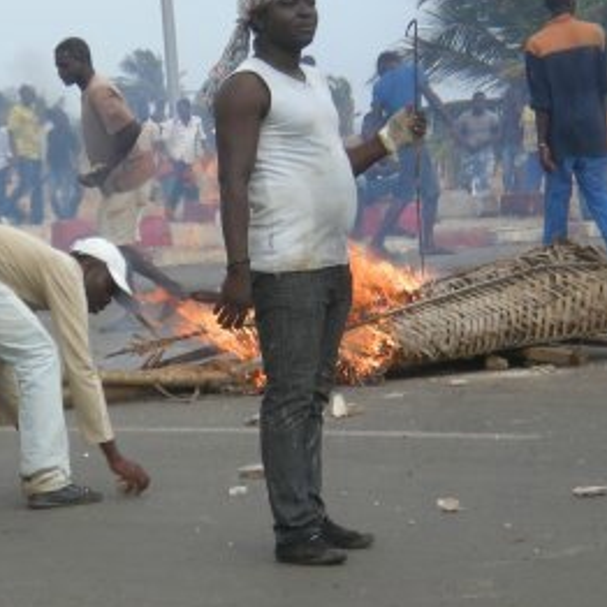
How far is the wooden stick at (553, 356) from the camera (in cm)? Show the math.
Opposite edges: (521, 358), (586, 355)
Actual span ≈ 32.4 cm
Span in pixels = √((586 - 521)² + (358 - 355)²) = 65 px
Focal length ≈ 2320 px
Depth = focal length · actual span / span in pixels = 2320 · 32.4 / 65 = 1156.4 cm
